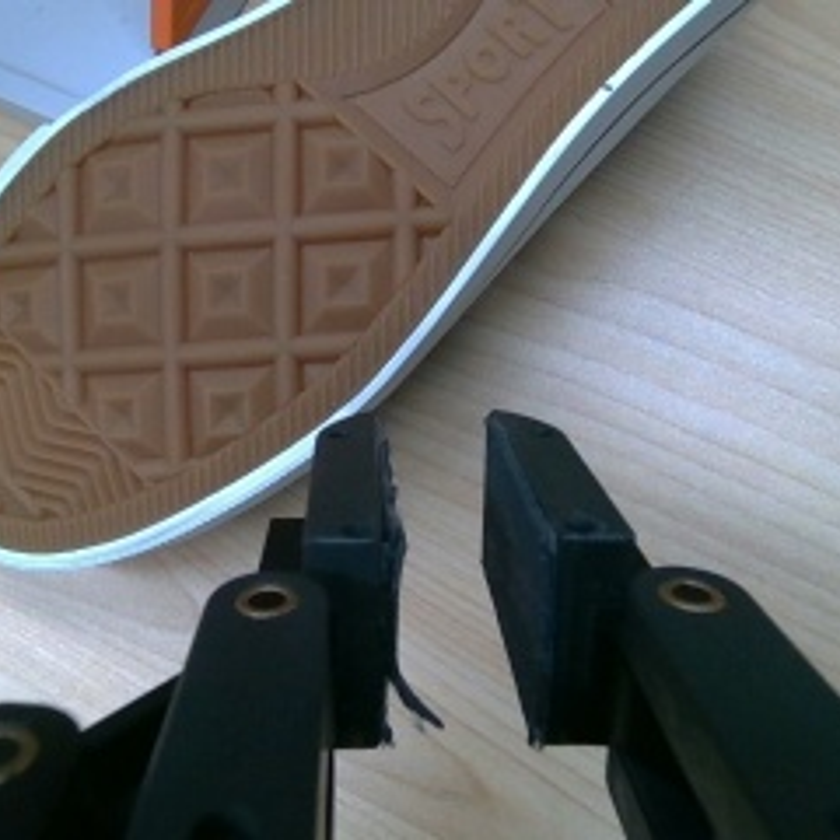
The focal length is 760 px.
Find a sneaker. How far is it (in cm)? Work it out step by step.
Location: (222, 253)
Edges: (148, 68), (428, 348)
Apparent size = sqrt((428 - 148)**2 + (348 - 68)**2) = 396 px
Actual size ~ 8.2 cm
Distance = focal length * actual size / apparent size = 760 * 8.2 / 396 = 15.7 cm
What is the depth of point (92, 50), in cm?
22.4
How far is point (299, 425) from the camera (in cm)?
15.2
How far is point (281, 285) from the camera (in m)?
0.153
